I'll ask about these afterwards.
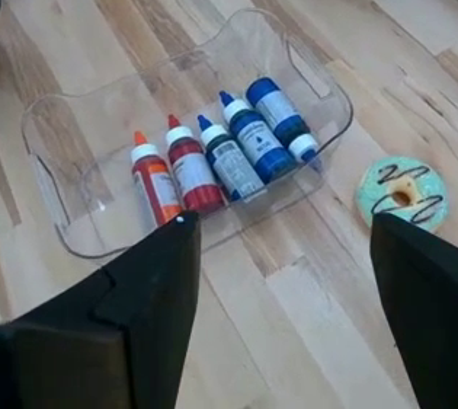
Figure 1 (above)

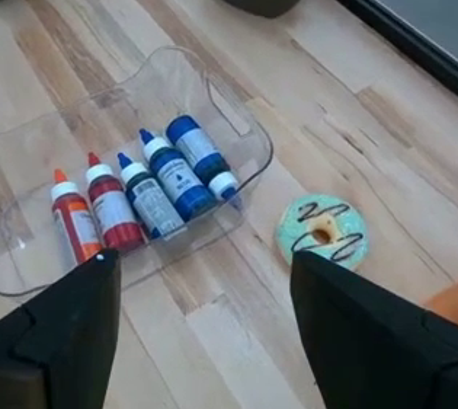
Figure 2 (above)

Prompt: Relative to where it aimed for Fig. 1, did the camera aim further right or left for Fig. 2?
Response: Right.

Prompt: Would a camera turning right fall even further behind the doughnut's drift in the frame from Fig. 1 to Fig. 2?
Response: Yes.

